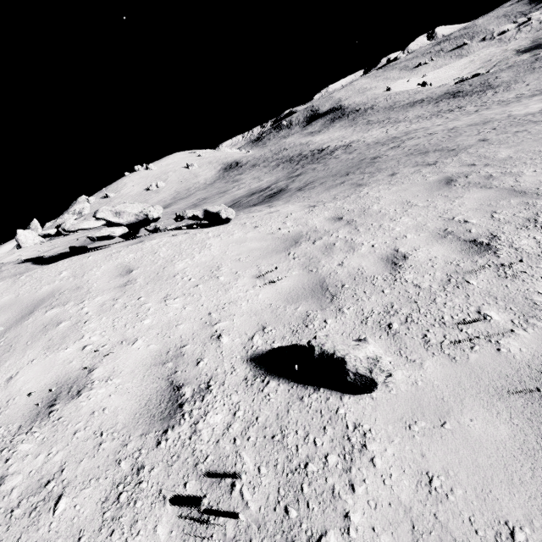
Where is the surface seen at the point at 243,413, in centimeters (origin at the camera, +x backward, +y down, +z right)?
(-237, 125, -24)

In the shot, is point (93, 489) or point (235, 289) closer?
point (93, 489)

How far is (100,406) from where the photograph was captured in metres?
2.53

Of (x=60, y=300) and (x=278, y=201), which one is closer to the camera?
(x=60, y=300)

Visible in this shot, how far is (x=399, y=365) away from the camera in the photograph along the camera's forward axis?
2373 mm

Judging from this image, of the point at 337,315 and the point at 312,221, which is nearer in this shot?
the point at 337,315

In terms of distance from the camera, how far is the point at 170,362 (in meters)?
2.93

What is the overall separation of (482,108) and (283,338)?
51.6m

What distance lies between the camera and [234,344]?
3100mm

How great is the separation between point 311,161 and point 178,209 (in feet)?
77.9

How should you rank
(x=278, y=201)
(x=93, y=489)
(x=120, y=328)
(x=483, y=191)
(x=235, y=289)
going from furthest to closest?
(x=278, y=201)
(x=483, y=191)
(x=235, y=289)
(x=120, y=328)
(x=93, y=489)

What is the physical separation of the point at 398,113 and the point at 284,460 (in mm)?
95026

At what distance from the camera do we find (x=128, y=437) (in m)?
2.28

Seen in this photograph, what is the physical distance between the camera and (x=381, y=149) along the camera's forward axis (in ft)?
60.8

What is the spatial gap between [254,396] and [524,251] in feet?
11.8

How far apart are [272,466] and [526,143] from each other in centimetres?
1037

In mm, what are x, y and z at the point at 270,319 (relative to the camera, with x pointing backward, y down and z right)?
(-3414, 613, -5)

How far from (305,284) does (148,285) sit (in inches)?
95.2

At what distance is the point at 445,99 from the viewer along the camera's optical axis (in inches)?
2512

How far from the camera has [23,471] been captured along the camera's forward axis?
211 cm

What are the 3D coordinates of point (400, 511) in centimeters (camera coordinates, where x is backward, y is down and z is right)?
(-155, 138, 74)

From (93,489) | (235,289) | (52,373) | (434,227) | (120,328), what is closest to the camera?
(93,489)

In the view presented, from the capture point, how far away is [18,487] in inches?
79.4
